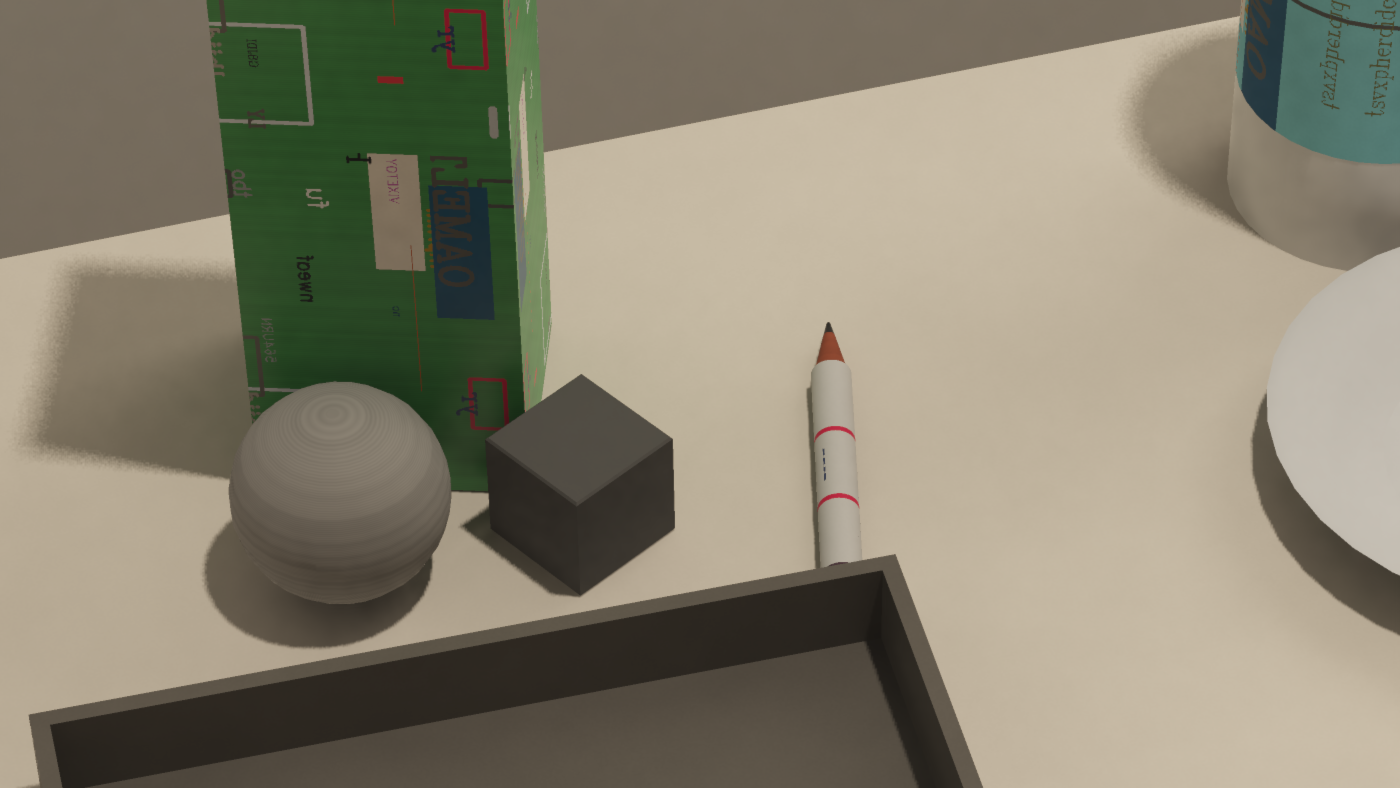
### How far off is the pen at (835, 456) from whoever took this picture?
1.29 m

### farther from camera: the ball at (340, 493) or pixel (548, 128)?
Pixel (548, 128)

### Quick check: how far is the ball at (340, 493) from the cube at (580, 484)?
0.06 m

